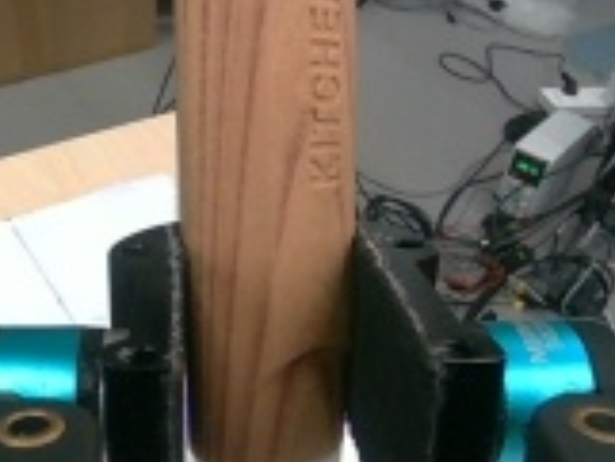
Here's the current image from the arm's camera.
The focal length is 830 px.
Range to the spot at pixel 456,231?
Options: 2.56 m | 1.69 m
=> 1.69 m
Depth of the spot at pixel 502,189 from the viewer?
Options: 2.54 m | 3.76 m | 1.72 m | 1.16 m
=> 1.72 m
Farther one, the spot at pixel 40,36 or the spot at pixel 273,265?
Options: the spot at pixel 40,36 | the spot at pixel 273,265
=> the spot at pixel 40,36
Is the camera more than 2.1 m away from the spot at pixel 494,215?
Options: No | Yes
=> No
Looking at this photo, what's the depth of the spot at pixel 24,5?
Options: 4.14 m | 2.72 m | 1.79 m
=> 1.79 m
